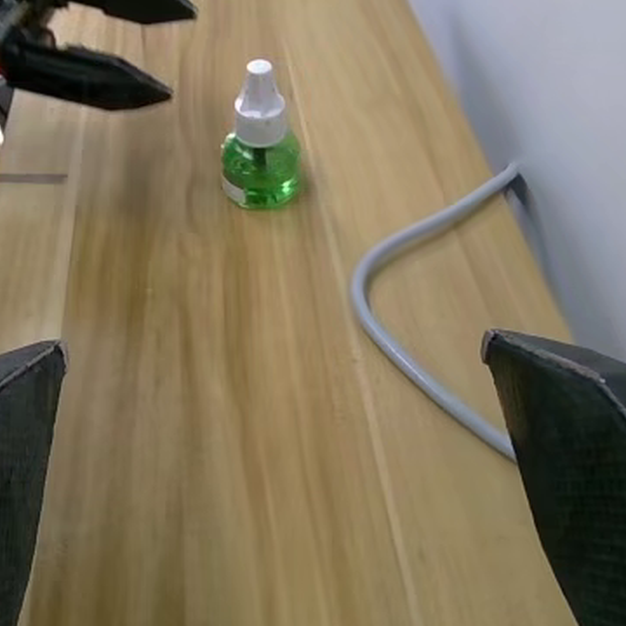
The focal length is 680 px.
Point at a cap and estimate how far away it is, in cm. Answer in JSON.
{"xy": [261, 106], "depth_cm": 35.1}
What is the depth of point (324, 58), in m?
0.480
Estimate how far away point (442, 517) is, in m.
0.265
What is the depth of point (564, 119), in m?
0.364
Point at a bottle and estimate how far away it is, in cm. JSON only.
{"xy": [261, 150], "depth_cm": 36.6}
